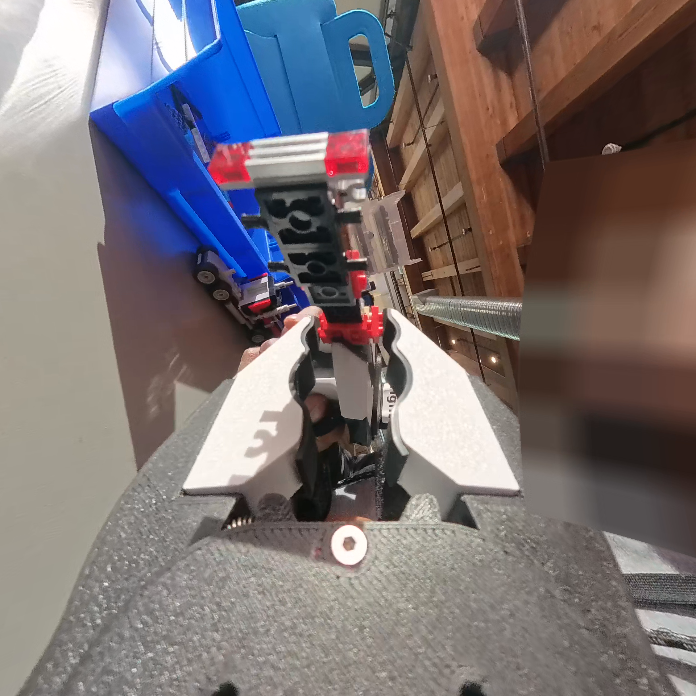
### Is pixel column 5, row 470 nearer the camera than pixel column 181, row 654, or is it the reverse?
A. pixel column 5, row 470
B. pixel column 181, row 654
B.

### Estimate the distance between the camera and pixel column 620, row 77.
A. 101.2cm
B. 47.1cm
C. 21.9cm
D. 217.8cm
D.

### Distance from pixel column 620, row 77 to pixel column 322, row 360?
A. 348.1cm
B. 167.8cm
A.

### Straight-line distance, pixel column 6, row 319 to pixel column 5, row 470?
A. 12.1cm
B. 8.4cm
C. 5.8cm
C.

### Compute the depth of pixel column 322, row 360 in camera coordinates.
A. 22.7cm
B. 60.6cm
C. 37.1cm
D. 13.9cm
A.

